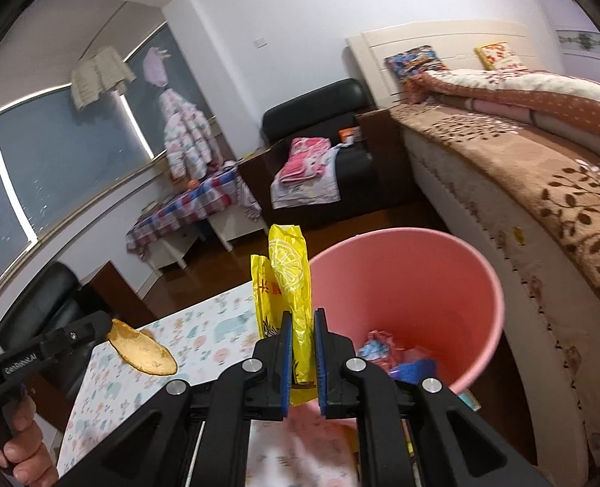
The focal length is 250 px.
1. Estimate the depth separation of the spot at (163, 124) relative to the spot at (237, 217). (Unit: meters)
0.40 m.
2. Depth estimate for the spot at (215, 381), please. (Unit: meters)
0.07 m.
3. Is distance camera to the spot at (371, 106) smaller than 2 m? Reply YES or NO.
YES.
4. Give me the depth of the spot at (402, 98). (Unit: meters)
1.44 m.
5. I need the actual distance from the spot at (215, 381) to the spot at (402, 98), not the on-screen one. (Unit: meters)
1.90 m.
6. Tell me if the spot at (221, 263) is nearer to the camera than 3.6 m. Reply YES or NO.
YES.
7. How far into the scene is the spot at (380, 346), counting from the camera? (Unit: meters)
0.34 m.
